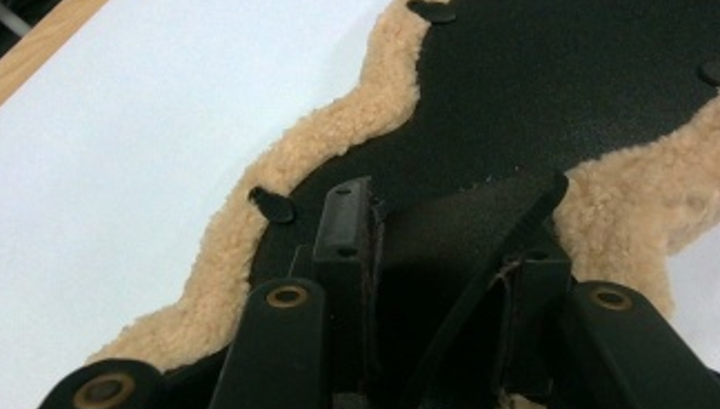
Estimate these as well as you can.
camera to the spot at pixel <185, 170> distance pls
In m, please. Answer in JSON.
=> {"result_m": 0.216}
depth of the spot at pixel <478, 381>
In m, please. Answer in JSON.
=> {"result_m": 0.091}
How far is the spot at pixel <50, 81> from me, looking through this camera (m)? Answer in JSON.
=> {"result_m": 0.282}
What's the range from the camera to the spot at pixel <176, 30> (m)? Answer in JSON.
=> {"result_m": 0.264}
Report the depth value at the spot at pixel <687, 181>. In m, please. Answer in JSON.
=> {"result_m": 0.096}
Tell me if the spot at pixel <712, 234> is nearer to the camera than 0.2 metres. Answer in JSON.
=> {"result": true}
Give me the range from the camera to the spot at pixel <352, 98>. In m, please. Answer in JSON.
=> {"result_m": 0.162}
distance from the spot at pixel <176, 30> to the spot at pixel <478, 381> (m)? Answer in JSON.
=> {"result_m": 0.247}
